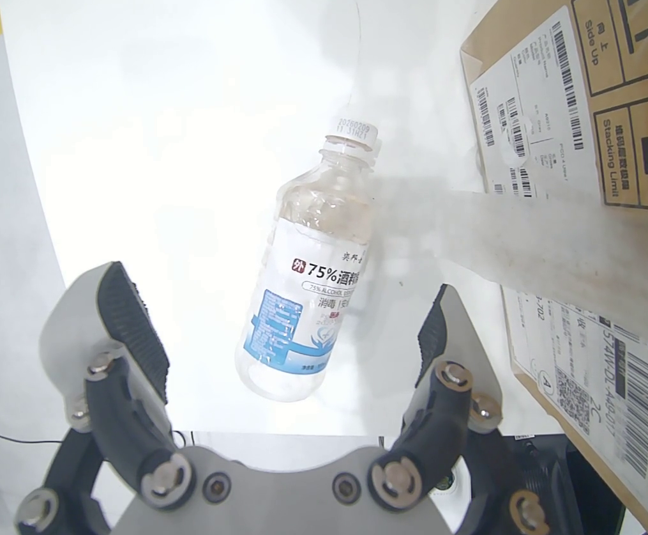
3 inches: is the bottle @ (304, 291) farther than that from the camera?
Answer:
yep
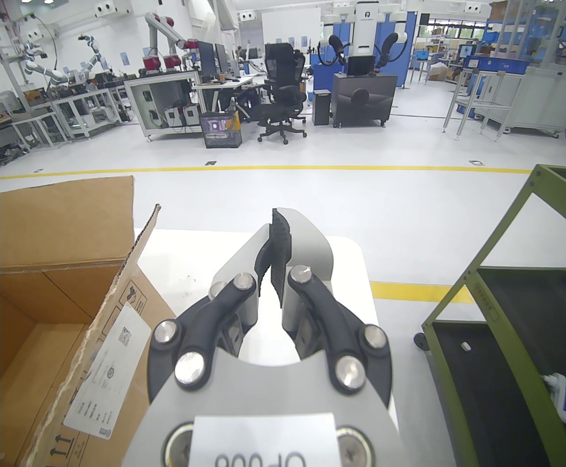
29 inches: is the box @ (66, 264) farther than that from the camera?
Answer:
nope
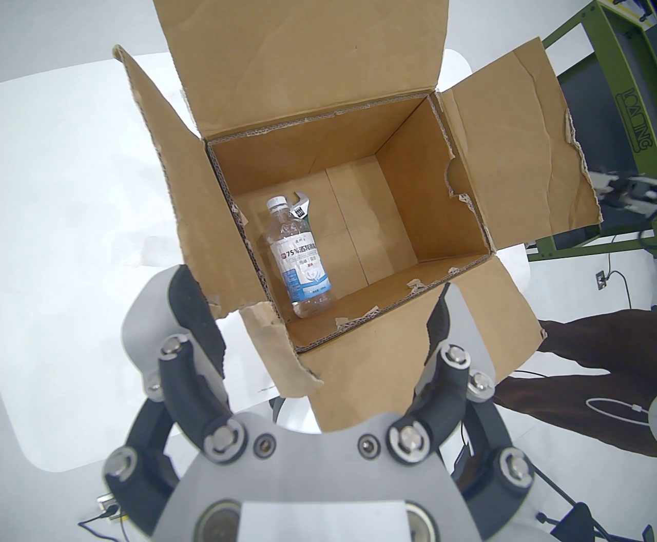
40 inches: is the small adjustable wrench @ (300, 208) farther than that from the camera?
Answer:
nope
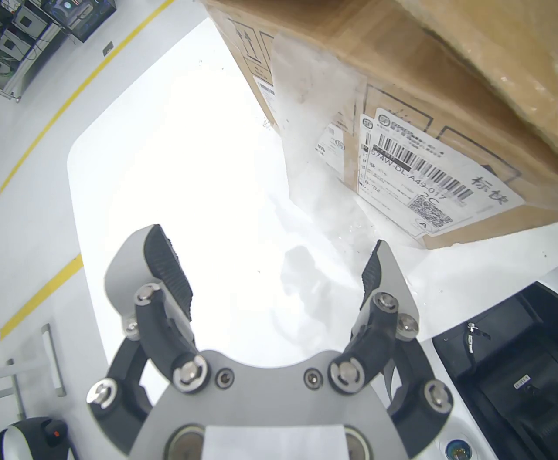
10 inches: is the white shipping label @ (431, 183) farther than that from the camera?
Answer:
nope
